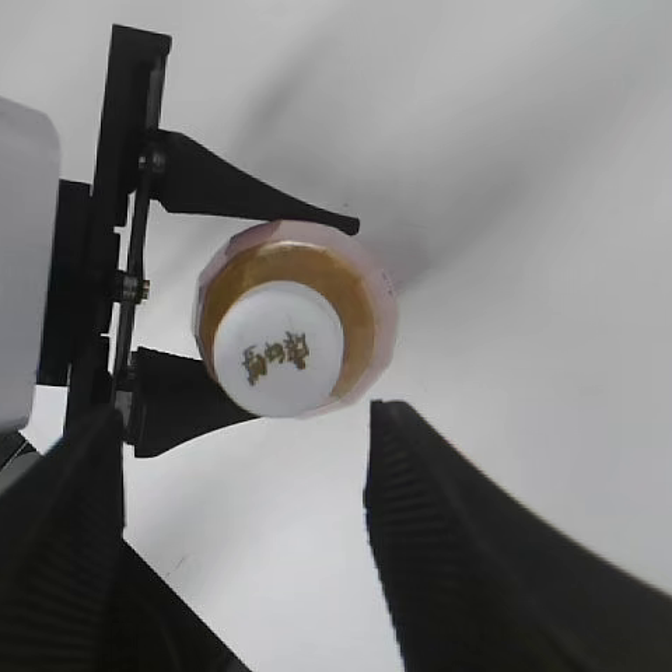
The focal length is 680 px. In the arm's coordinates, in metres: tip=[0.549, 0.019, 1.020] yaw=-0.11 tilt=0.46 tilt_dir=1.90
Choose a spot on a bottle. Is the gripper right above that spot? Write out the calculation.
Bottle: at (294, 308)
Going straight down, the gripper lands at: (284, 409)
Error right in the image ≈ 0.003 m
Error up in the image ≈ 0.026 m
Image right, in the arm's axes = (cos(yaw), sin(yaw)) = (cos(-0.11), sin(-0.11)) = (0.994, -0.110)
Image up, in the arm's axes = (-sin(yaw), cos(yaw)) = (0.110, 0.994)
Move = error right * image right + error up * image up = 0.003 * (0.994, -0.110) + 0.026 * (0.110, 0.994) = (0.006, 0.026) m
Goal = tip + move = (0.549, 0.019) + (0.006, 0.026) = (0.555, 0.045) m
Distance to move = sqrt(0.006^2 + 0.026^2) = 0.027 m
Lined up (within 0.02 m)? 0.027 >= 0.02, so no
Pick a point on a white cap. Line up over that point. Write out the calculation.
White cap: at (279, 336)
Going straight down, the gripper lands at: (284, 409)
Error right in the image ≈ -0.001 m
Error up in the image ≈ 0.018 m
Image right, in the arm's axes = (cos(yaw), sin(yaw)) = (cos(-0.11), sin(-0.11)) = (0.994, -0.110)
Image up, in the arm's axes = (-sin(yaw), cos(yaw)) = (0.110, 0.994)
Move = error right * image right + error up * image up = -0.001 * (0.994, -0.110) + 0.018 * (0.110, 0.994) = (0.001, 0.018) m
Goal = tip + move = (0.549, 0.019) + (0.001, 0.018) = (0.550, 0.037) m
Distance to move = sqrt(0.001^2 + 0.018^2) = 0.018 m
Lined up to begin with (within 0.02 m)? 0.018 < 0.02, so yes
